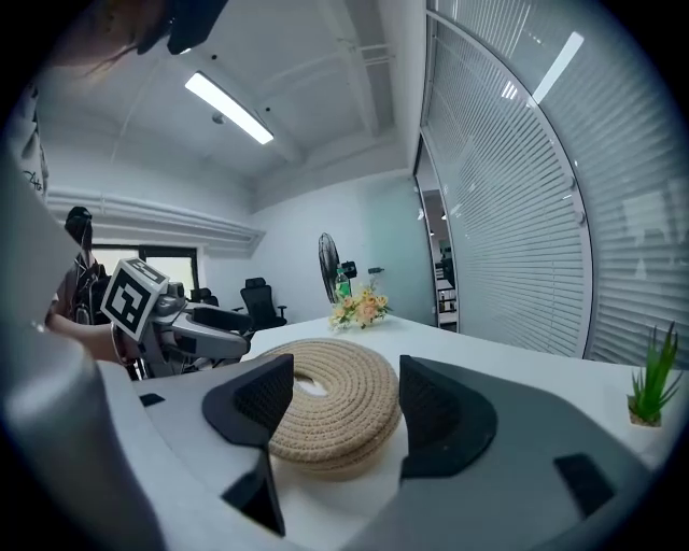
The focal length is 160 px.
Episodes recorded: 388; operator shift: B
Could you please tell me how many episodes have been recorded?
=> So far, 388 episodes have been recorded.
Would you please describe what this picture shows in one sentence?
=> A gripper with black fingertips is positioned around a round, beige woven item on a white table in an office, with flowers, a green plant, a fan and a black office chair also in view.
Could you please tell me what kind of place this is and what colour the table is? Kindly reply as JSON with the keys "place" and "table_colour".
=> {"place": "office", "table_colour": "white"}
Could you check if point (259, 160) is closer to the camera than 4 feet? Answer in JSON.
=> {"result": false}
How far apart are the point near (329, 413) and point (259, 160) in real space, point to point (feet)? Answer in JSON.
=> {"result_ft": 11.8}
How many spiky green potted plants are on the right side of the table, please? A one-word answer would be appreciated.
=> One
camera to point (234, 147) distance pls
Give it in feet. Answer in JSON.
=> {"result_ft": 6.3}
